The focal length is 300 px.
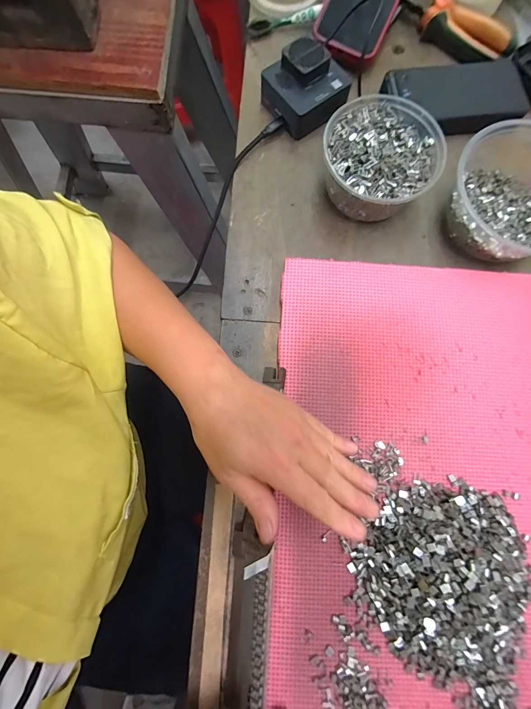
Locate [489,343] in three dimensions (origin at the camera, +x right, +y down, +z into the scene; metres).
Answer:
(0.220, -0.010, 0.299)

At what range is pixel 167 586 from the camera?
18.91 inches

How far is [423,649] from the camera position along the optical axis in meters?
0.239

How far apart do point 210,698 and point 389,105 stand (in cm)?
55.6

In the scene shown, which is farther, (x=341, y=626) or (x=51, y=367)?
(x=341, y=626)

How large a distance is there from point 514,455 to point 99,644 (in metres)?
0.576

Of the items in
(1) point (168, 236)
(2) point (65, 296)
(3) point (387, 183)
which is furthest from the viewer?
(1) point (168, 236)

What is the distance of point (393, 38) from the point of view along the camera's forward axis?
38.2 cm

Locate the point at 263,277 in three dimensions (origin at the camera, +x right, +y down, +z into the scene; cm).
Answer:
(-0.3, -8.2, 32.5)

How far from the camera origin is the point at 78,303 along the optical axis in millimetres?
245

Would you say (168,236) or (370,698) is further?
(168,236)

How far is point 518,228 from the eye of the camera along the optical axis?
329 millimetres

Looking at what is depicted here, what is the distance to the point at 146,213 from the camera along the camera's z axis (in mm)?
1114

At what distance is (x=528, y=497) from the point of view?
275 mm

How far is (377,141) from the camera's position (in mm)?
285

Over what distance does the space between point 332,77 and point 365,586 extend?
503 mm

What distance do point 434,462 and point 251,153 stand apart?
0.377 meters

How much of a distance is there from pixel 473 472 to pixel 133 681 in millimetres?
500

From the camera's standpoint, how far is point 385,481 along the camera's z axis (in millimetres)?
272

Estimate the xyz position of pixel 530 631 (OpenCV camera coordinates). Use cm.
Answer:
(22.1, 23.2, 25.4)

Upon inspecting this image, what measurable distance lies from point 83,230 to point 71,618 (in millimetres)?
289

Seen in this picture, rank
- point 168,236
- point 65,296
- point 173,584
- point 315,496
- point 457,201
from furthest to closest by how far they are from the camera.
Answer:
1. point 168,236
2. point 173,584
3. point 457,201
4. point 65,296
5. point 315,496

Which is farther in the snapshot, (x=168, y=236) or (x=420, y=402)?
(x=168, y=236)
